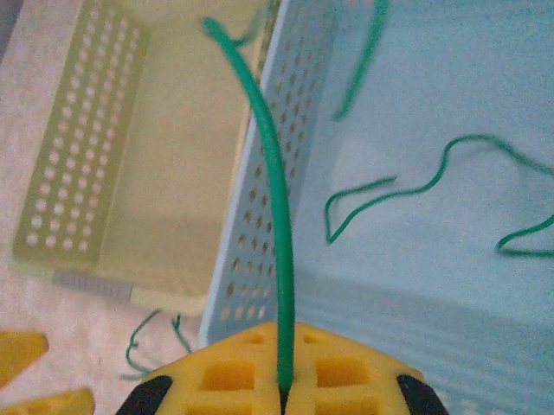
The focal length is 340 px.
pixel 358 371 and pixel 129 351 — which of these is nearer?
pixel 358 371

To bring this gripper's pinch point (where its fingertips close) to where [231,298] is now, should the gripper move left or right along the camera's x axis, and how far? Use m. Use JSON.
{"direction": "left", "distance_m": 0.028}

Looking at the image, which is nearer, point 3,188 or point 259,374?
point 259,374

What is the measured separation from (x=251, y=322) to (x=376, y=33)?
0.25 m

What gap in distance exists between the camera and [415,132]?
24.9 cm

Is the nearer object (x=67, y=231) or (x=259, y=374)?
(x=259, y=374)

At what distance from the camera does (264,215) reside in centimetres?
22.8

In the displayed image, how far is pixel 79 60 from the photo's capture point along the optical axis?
0.32 meters

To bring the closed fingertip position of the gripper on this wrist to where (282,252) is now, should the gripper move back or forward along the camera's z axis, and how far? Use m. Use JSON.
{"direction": "back", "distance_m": 0.033}

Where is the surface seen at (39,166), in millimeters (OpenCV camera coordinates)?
(-207, -39, 293)

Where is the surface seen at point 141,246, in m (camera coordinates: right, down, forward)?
(-0.132, 0.035, 0.330)

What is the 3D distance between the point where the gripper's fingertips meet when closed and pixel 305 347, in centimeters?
2.0

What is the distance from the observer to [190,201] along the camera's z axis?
1.047ft

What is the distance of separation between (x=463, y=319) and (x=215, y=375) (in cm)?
19.5

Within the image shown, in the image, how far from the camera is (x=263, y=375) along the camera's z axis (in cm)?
6.4

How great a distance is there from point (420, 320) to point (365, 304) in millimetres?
36

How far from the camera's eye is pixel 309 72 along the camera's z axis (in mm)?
261

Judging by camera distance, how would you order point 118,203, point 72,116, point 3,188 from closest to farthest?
1. point 72,116
2. point 118,203
3. point 3,188

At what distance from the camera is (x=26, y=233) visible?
0.939ft

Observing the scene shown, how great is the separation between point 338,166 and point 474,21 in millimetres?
146

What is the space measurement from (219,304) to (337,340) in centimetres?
12.7

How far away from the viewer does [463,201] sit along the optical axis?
22.7 cm

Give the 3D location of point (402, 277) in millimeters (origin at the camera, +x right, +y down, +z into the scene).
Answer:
(85, 45, 231)

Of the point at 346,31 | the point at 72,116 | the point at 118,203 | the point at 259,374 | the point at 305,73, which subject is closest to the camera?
the point at 259,374

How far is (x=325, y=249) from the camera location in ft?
0.84

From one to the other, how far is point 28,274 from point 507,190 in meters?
0.35

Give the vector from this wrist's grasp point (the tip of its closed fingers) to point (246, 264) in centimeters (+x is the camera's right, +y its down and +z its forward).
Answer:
(-2.0, -0.1, 12.2)
